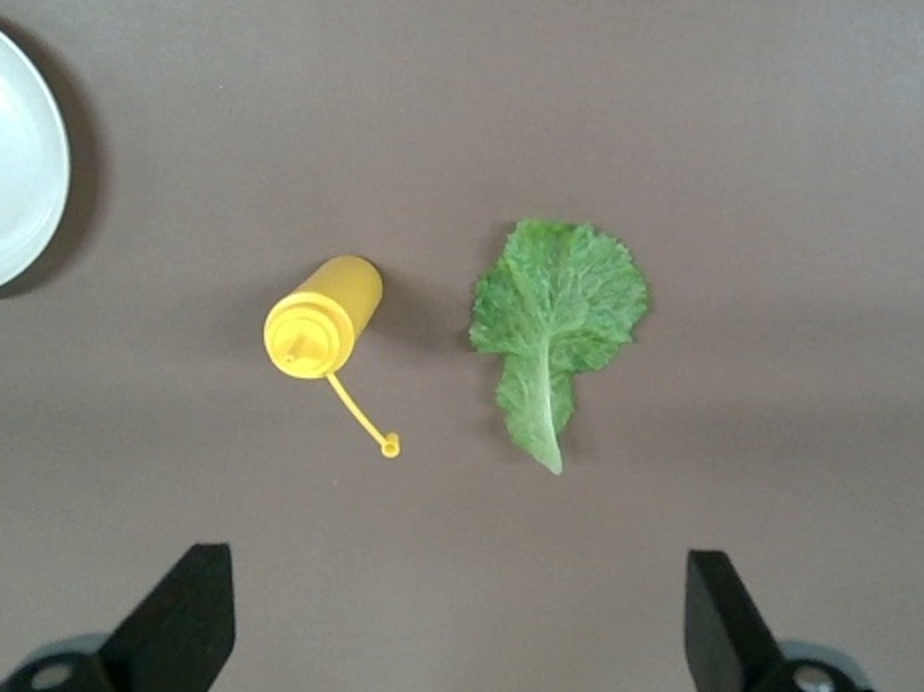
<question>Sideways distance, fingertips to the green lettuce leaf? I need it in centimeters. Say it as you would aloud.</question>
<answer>right five centimetres</answer>
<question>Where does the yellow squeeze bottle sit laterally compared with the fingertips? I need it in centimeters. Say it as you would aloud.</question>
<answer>left nine centimetres</answer>
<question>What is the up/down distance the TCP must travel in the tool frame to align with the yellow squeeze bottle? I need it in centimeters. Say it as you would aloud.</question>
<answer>up one centimetre</answer>
